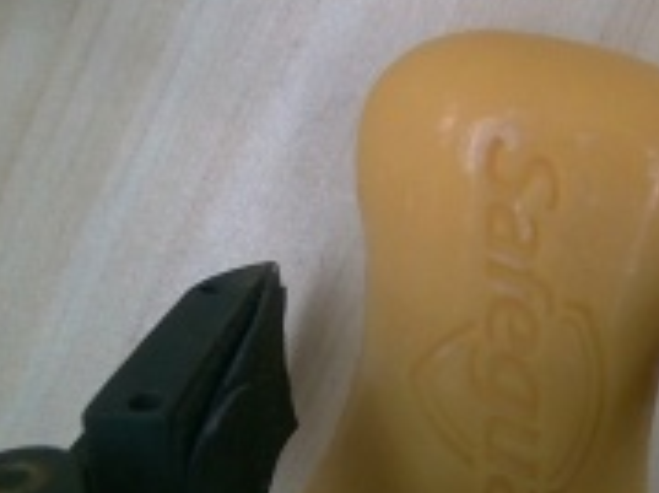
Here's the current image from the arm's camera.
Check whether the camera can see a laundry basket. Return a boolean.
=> False
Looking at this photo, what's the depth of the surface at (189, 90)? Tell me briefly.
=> 13.0 cm, roughly.
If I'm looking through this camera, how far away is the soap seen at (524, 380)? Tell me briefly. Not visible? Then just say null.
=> Close to 8.7 cm.
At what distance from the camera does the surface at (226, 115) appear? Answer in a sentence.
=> Its depth is about 12.9 cm.
